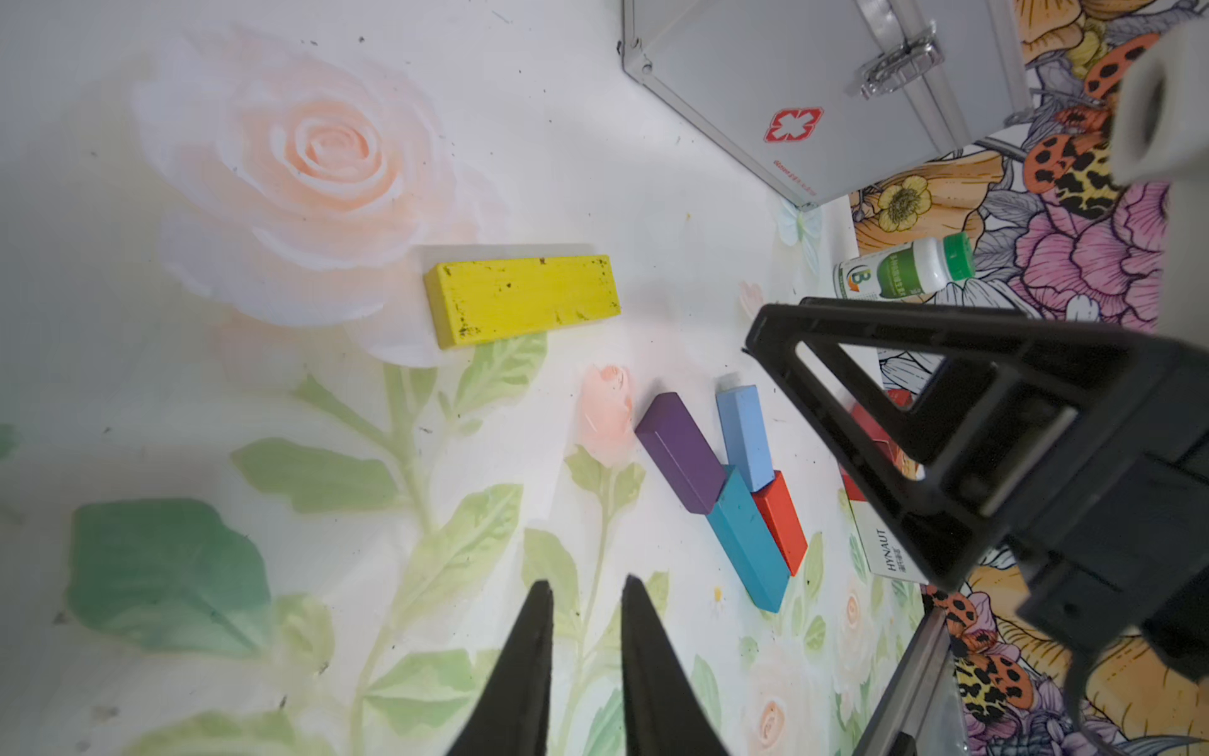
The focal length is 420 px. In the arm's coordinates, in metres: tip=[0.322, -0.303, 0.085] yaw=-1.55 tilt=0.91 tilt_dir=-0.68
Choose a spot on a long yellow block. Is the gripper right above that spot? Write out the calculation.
Long yellow block: pixel (493, 300)
Where the gripper would land: (452, 545)
Error right in the image ~ 0.007 m
Error up in the image ~ 0.087 m
Image right, in the arm's axes = (cos(yaw), sin(yaw)) = (cos(-1.55), sin(-1.55)) = (0.021, -1.000)
Image up, in the arm's axes = (-sin(yaw), cos(yaw)) = (1.000, 0.021)
Move = error right * image right + error up * image up = 0.007 * (0.021, -1.000) + 0.087 * (1.000, 0.021) = (0.087, -0.005) m
New position = tip + move = (0.322, -0.303) + (0.087, -0.005) = (0.409, -0.308) m
Distance to move = sqrt(0.087**2 + (-0.005)**2) = 0.087 m
Lined up (within 0.02 m)? 0.087 >= 0.02, so no
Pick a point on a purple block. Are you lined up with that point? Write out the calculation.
Purple block: pixel (669, 434)
Where the gripper would land: (452, 545)
Error right in the image ~ 0.112 m
Error up in the image ~ 0.040 m
Image right, in the arm's axes = (cos(yaw), sin(yaw)) = (cos(-1.55), sin(-1.55)) = (0.021, -1.000)
Image up, in the arm's axes = (-sin(yaw), cos(yaw)) = (1.000, 0.021)
Move = error right * image right + error up * image up = 0.112 * (0.021, -1.000) + 0.040 * (1.000, 0.021) = (0.042, -0.111) m
New position = tip + move = (0.322, -0.303) + (0.042, -0.111) = (0.364, -0.414) m
Distance to move = sqrt(0.042**2 + (-0.111)**2) = 0.119 m
Lined up (within 0.02 m)? 0.119 >= 0.02, so no
